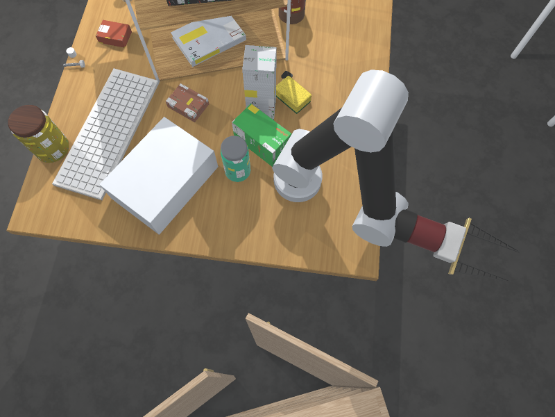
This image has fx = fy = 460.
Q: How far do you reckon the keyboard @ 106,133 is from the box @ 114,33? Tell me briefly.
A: Roughly 0.31 m.
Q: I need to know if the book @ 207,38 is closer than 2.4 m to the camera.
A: Yes
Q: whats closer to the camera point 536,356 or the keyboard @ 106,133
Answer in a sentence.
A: The keyboard @ 106,133 is the nearer one.
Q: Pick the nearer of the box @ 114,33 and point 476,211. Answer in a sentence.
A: Pretty sure it's the box @ 114,33.
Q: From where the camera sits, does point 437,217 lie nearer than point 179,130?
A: No
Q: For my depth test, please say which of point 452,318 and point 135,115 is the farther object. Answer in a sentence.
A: That would be point 452,318.
